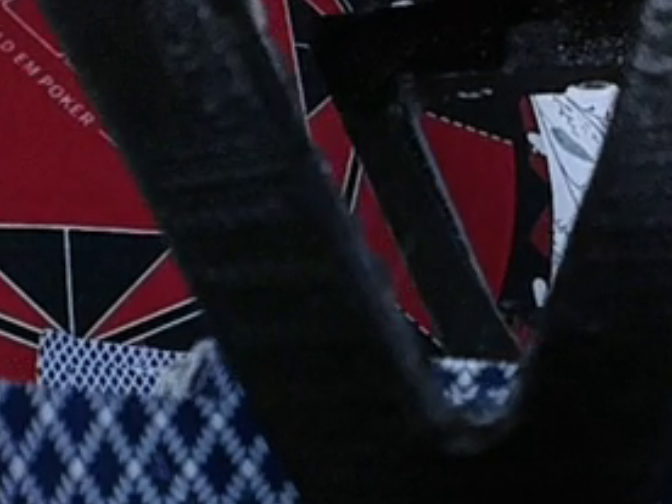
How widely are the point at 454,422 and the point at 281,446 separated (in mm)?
12

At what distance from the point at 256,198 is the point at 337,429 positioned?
16mm

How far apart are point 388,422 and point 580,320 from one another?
0.014 metres

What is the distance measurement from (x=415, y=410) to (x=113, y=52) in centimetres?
3.0

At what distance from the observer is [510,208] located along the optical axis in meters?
0.385

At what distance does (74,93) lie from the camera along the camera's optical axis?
29.9 cm

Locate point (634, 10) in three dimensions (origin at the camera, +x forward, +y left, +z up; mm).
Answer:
(118, -44, 38)

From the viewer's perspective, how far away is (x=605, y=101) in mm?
478

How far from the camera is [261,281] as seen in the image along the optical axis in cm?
5.2

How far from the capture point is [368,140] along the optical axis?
0.128 m

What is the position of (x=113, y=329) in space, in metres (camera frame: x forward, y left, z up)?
(0.266, 0.073, -0.024)

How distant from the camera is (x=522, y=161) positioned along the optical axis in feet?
1.333

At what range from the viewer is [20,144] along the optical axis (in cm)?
27.9

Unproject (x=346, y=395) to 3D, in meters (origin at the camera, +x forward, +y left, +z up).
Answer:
(0.052, -0.001, -0.009)

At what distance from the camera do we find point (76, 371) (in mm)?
252

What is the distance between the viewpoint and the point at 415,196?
0.124 metres
